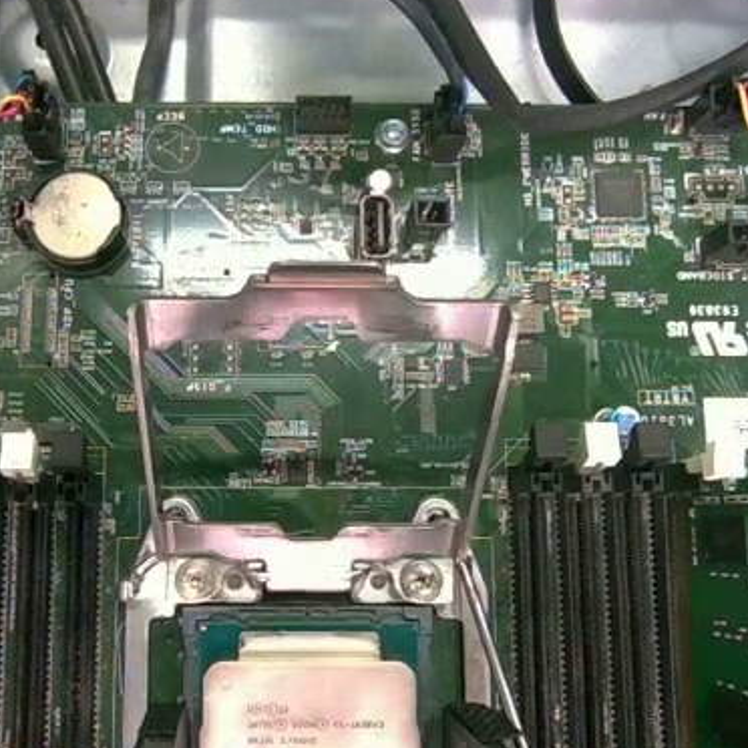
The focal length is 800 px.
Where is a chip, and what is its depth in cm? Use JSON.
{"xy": [620, 188], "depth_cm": 18.1}
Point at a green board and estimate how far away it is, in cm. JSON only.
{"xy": [316, 431], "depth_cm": 17.3}
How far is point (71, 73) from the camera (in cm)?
19.5
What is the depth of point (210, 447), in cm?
17.3
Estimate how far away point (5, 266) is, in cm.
17.8
